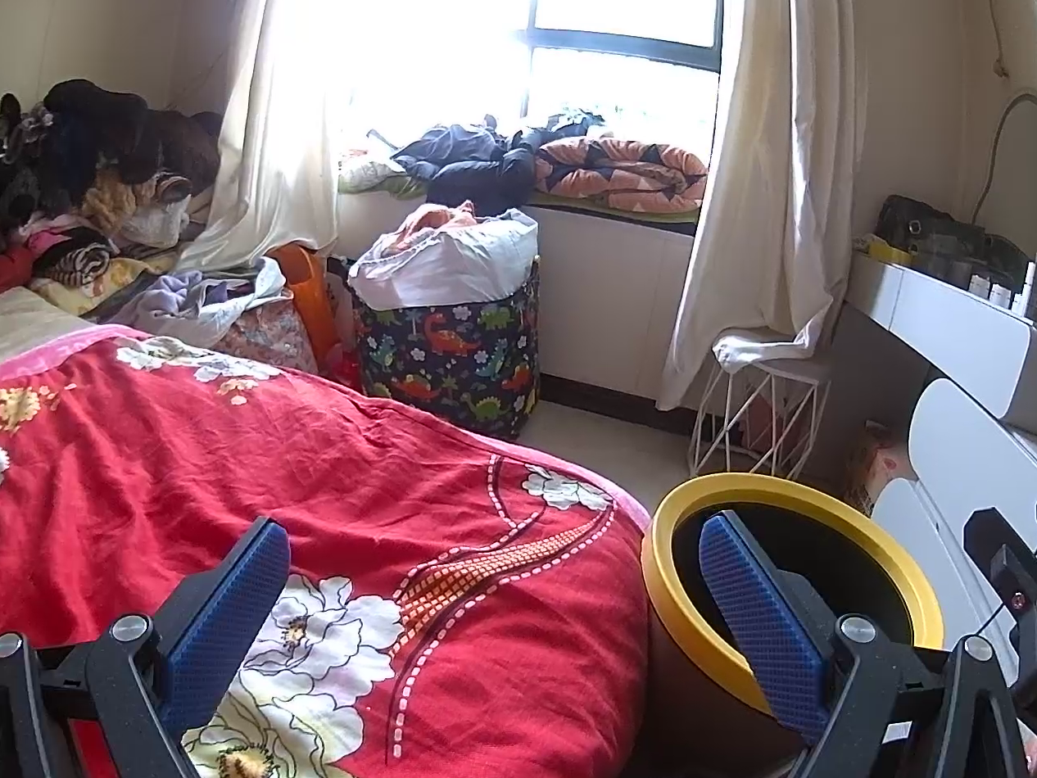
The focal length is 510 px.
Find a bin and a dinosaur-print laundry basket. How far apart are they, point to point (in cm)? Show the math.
Bin: pixel (709, 713), depth ≈ 25.2 cm
Dinosaur-print laundry basket: pixel (464, 363), depth ≈ 125.7 cm
Gap in the image plane ≈ 33.8 cm
Depth gap = 125.7 - 25.2 = 100.5 cm
Total distance = sqrt(gap in the image plane^2 + depth gap^2) = sqrt(33.8^2 + 100.5^2) = 106.0 cm
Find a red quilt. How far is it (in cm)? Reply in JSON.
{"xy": [441, 684], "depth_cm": 23.1}
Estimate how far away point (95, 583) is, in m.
0.22
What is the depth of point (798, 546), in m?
0.40
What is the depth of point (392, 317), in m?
1.24
